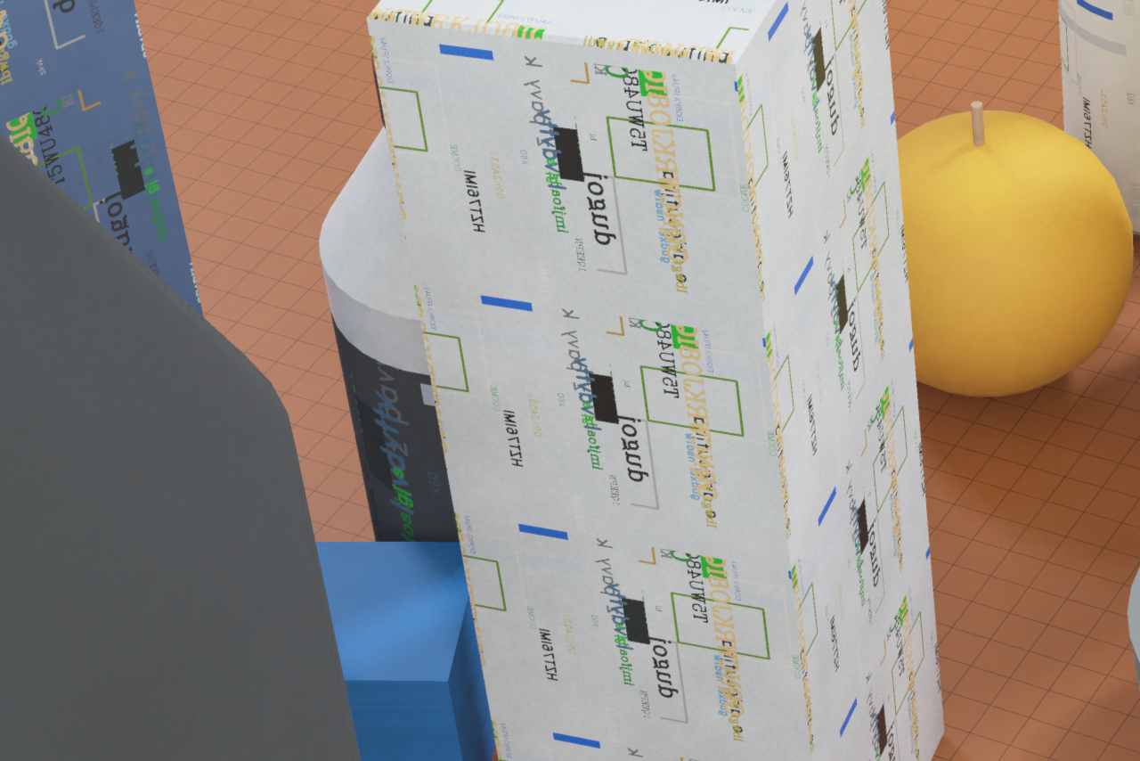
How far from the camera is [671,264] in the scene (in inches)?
25.17

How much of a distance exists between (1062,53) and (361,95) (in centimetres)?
19.2

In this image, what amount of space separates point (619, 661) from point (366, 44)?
34.0cm

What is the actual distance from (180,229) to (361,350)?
0.05m

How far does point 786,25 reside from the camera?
0.63 metres

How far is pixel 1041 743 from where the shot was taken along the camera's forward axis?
77.7cm

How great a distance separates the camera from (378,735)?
763 millimetres

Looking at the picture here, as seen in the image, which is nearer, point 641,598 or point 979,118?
point 641,598

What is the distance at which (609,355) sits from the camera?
0.66 metres

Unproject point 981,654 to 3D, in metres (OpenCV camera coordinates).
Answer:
(0.084, 0.056, 0.799)

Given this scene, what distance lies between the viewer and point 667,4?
62.3cm

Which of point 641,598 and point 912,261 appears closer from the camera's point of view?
point 641,598

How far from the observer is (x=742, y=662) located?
69.2 centimetres

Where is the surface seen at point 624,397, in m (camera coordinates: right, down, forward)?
(0.009, 0.003, 0.662)

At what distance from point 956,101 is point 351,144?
0.15m

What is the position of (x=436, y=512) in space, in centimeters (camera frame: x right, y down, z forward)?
(-2.7, 2.7, 78.5)

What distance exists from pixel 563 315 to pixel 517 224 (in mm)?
19

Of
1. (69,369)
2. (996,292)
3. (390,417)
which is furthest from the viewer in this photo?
(996,292)

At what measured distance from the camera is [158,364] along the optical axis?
0.48 m

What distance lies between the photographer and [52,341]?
18.43 inches

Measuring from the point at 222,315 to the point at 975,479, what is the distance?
0.629ft

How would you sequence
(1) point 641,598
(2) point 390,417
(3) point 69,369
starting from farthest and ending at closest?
(2) point 390,417 > (1) point 641,598 > (3) point 69,369
